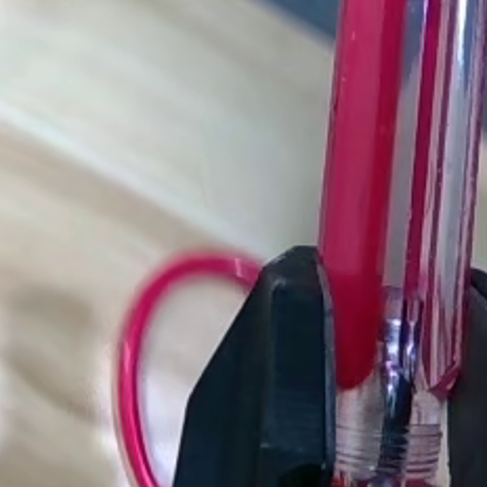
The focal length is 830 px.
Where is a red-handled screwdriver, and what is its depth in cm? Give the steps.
Position in the image: (399, 158)
Edge pixels: (321, 234), (471, 246)
Size in the image = sqrt((471 - 321)^2 + (246 - 234)^2) = 150 px
Actual size: about 2.2 cm
Depth = focal length * actual size / size in the image = 830 * 2.2 / 150 = 12.2 cm
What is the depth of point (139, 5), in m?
0.294
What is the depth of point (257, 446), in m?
0.083
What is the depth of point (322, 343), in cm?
9.8
